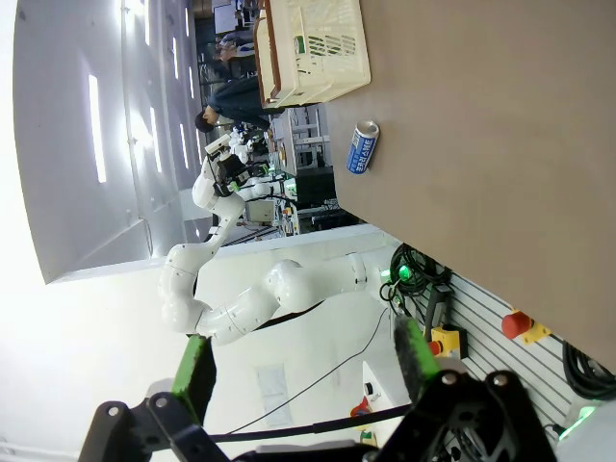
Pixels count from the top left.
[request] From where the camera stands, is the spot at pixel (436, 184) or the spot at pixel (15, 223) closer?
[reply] spot at pixel (436, 184)
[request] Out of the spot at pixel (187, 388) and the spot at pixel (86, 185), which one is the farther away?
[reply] spot at pixel (86, 185)
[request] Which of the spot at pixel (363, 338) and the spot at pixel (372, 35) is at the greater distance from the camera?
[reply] spot at pixel (363, 338)
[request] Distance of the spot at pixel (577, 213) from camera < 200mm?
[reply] No.
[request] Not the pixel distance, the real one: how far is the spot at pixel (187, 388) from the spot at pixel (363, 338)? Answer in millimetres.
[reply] 2136
